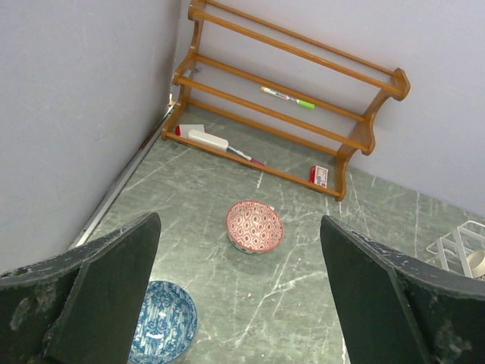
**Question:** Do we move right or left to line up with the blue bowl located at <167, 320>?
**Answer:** left

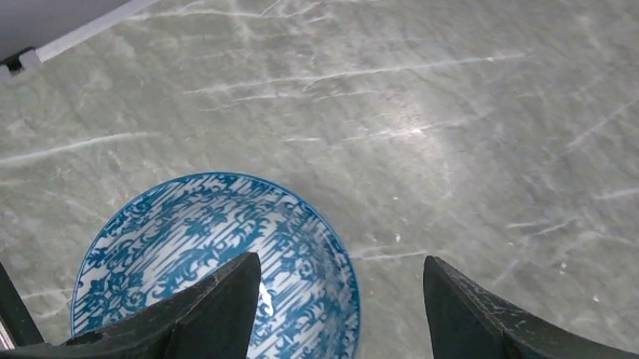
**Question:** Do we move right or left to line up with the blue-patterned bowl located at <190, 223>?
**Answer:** left

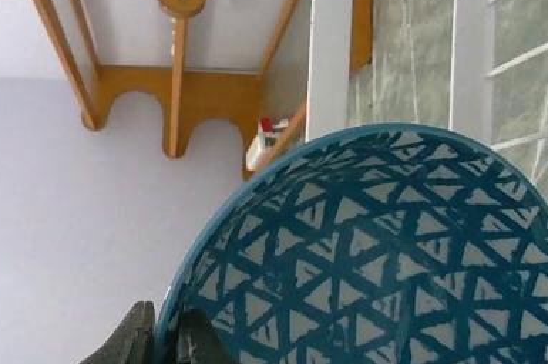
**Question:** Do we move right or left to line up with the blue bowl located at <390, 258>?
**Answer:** right

